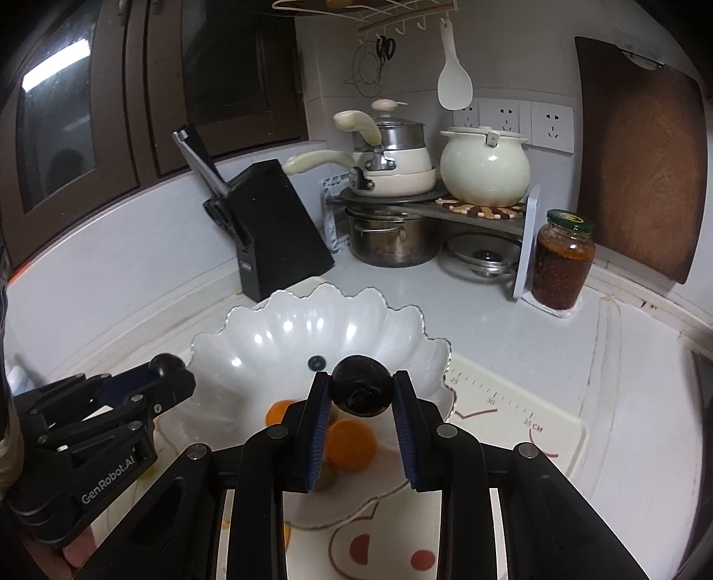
- Estimate depth: the white scalloped bowl at pixel <249, 344>. Use cm.
- In camera coordinates, the white scalloped bowl at pixel <249, 344> has a depth of 33 cm.
- Estimate depth: the surface at <415, 532>. Use cm.
- In camera coordinates, the surface at <415, 532> has a depth of 16 cm.
- Estimate depth: the blueberry at pixel <317, 362>. Use cm.
- In camera coordinates, the blueberry at pixel <317, 362> has a depth of 31 cm.
- Estimate depth: the surface at <468, 217>. Use cm.
- In camera coordinates, the surface at <468, 217> has a depth of 37 cm.
- Estimate depth: the surface at <392, 368>. Use cm.
- In camera coordinates, the surface at <392, 368> has a depth of 30 cm.
- Estimate depth: the surface at <321, 405>. Use cm.
- In camera coordinates, the surface at <321, 405> has a depth of 10 cm.
- How far into the scene is the surface at <358, 533>, counting from the camera? Use cm.
- Relative to the camera, the surface at <358, 533> sits at a depth of 17 cm.
